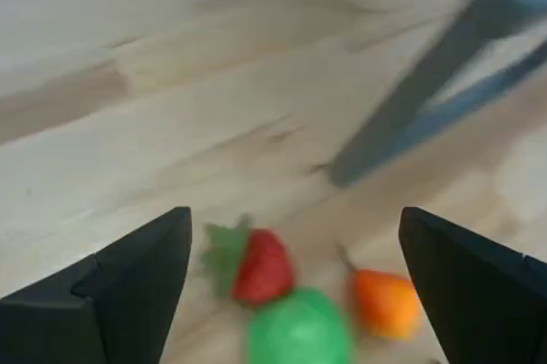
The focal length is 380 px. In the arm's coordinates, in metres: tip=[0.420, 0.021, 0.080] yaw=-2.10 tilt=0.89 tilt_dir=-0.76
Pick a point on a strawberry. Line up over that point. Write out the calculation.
Strawberry: pixel (265, 268)
Going straight down, the gripper lands at: (256, 268)
Offset right in the image ≈ 0.004 m
Offset up in the image ≈ 0.001 m
Image right, in the arm's axes = (cos(yaw), sin(yaw)) = (cos(-2.10), sin(-2.10)) = (-0.505, -0.863)
Image up, in the arm's axes = (-sin(yaw), cos(yaw)) = (0.863, -0.505)
Move = offset right × image right + offset up × image up = 0.004 × (-0.505, -0.863) + 0.001 × (0.863, -0.505) = (-0.001, -0.004) m
Target = tip + move = (0.420, 0.021) + (-0.001, -0.004) = (0.419, 0.017) m
Length of the move = √((-0.001)² + (-0.004)²) = 0.004 m
Lined up before moving (within 0.02 m)? 0.004 < 0.02, so yes
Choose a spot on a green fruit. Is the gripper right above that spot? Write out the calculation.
Green fruit: pixel (299, 329)
Going straight down, the gripper lands at: (256, 268)
Offset right in the image ≈ 0.020 m
Offset up in the image ≈ -0.023 m
Image right, in the arm's axes = (cos(yaw), sin(yaw)) = (cos(-2.10), sin(-2.10)) = (-0.505, -0.863)
Image up, in the arm's axes = (-sin(yaw), cos(yaw)) = (0.863, -0.505)
Move = offset right × image right + offset up × image up = 0.020 × (-0.505, -0.863) + (-0.023) × (0.863, -0.505) = (-0.030, -0.006) m
Target = tip + move = (0.420, 0.021) + (-0.030, -0.006) = (0.390, 0.015) m
Length of the move = √((-0.030)² + (-0.006)²) = 0.031 m
Lined up (within 0.02 m)? 0.031 ≥ 0.02, so no
